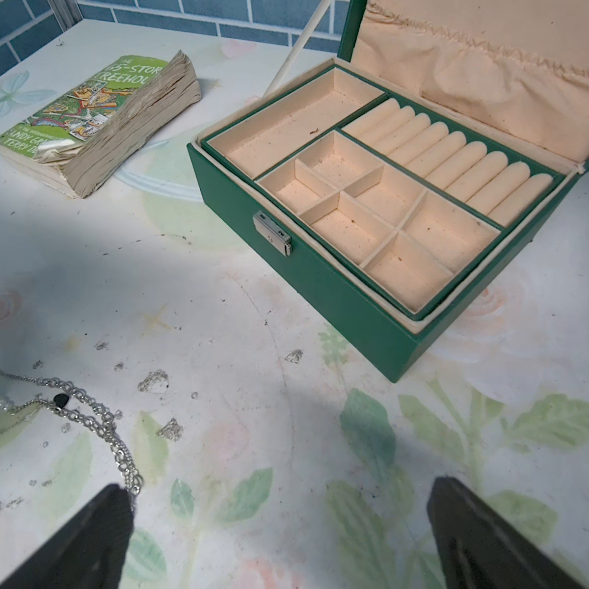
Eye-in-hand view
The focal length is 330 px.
Within the frame, could more equal-width items be lined up side by side to the right of the box at <387, 176> than to its left? Format: JSON Answer: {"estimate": "no"}
Poking the lid at <537, 66> so it moves toward the image's vertical centre line: left or right side? Format: JSON Answer: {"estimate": "right"}
